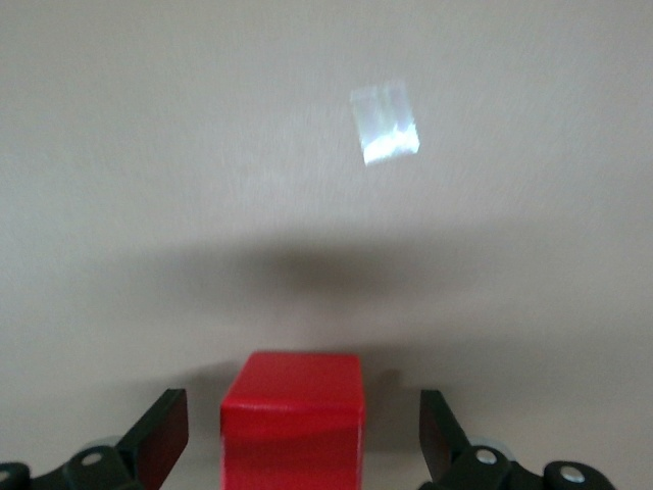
What's the lateral misalignment of the red block at (293,419) relative to the jaws?
Answer: 0.2 cm to the left
